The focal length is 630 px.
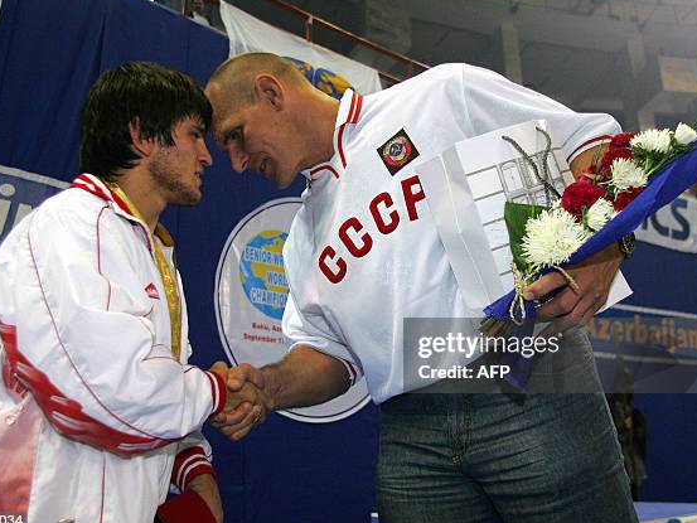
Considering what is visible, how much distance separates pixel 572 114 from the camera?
1.40 m

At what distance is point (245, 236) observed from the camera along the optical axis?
4.03 m

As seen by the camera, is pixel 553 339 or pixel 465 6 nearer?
pixel 553 339

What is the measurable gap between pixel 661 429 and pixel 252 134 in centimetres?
665

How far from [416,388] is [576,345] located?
34 centimetres

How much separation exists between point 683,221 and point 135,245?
762 cm

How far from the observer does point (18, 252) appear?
4.07 feet

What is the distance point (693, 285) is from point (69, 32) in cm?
710

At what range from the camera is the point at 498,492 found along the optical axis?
1.21 metres

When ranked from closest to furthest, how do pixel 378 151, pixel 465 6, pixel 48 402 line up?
1. pixel 48 402
2. pixel 378 151
3. pixel 465 6

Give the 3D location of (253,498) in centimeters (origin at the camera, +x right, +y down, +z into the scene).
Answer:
(-55, 138, 366)

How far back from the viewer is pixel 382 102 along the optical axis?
1.57 metres

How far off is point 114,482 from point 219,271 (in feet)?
8.70

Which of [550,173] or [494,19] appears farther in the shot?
[494,19]

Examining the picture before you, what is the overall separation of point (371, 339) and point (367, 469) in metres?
3.08

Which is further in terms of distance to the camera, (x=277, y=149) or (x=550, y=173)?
(x=277, y=149)

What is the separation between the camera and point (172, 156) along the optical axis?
1.62 meters

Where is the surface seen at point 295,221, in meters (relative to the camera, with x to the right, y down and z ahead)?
(-0.15, -0.11, 1.75)

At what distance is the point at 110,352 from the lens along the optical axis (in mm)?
1137

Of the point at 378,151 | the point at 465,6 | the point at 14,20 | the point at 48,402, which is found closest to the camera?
the point at 48,402

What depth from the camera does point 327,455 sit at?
4052 millimetres

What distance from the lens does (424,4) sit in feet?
41.7

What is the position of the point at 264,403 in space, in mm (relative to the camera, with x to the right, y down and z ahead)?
(-215, 363, 1609)
